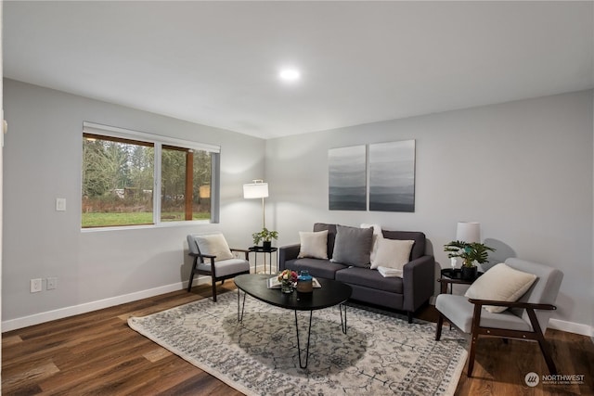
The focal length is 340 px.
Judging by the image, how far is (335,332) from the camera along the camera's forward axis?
3205mm

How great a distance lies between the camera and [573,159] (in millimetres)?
3330

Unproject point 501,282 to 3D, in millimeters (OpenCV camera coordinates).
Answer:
(1660, 685, 2732)

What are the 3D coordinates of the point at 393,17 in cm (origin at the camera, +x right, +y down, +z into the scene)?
(62, -116, 215)

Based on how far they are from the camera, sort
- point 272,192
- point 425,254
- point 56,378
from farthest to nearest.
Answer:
point 272,192 → point 425,254 → point 56,378

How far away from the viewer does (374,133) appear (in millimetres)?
4660

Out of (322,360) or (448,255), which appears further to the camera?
(448,255)

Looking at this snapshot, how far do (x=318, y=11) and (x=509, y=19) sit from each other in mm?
1221

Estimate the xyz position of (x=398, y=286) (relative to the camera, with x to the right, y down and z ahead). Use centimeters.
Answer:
(105, 91, 349)

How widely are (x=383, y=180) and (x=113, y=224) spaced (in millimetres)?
3462

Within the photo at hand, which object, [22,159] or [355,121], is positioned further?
[355,121]

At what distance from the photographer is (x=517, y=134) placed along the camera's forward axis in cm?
363

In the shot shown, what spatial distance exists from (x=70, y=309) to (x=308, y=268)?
2.65 metres

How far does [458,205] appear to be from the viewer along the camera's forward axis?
13.1ft

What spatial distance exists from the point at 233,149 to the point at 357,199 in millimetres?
2108

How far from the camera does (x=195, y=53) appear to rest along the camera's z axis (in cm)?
264

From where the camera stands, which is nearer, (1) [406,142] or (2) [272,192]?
(1) [406,142]

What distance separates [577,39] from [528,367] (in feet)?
8.14

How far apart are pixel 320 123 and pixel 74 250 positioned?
11.1 feet

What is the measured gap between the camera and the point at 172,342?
298 cm

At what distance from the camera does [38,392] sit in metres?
2.30

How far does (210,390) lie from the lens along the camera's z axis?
2.32 m

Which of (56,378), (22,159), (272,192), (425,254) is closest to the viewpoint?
(56,378)
